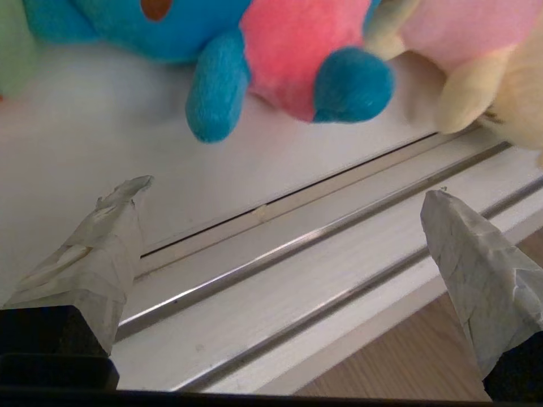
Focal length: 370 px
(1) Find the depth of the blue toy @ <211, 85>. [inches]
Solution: 7.2 inches.
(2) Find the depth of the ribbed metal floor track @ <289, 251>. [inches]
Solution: 9.1 inches.
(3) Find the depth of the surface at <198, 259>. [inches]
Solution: 8.3 inches.
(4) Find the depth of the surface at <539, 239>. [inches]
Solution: 16.1 inches.
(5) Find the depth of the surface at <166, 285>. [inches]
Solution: 7.9 inches.
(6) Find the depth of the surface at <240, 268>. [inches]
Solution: 8.6 inches.
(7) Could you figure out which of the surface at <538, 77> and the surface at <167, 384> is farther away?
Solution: The surface at <538, 77>.
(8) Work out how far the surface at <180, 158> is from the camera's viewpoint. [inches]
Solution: 8.4 inches.
